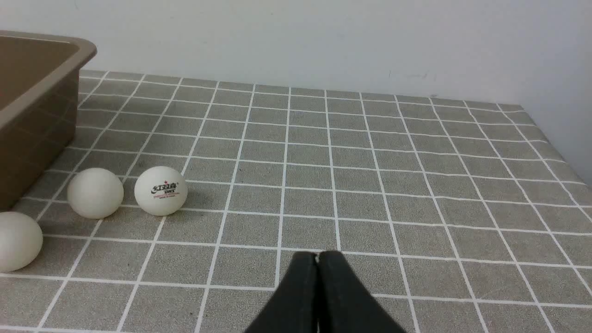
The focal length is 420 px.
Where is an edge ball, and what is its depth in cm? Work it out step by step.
Position in the image: (16, 248)
Endpoints: (21, 213), (21, 268)
Span in the image = 268 - 213 = 55 px
True span ≈ 3.8 cm
Depth = focal length * true span / span in the image = 420 * 3.8 / 55 = 29.0 cm
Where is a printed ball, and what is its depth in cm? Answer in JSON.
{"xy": [160, 191], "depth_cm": 33.0}
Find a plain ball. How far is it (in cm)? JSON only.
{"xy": [95, 193], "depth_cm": 32.0}
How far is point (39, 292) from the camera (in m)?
0.281
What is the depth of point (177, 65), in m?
0.557
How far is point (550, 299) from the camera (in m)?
0.315
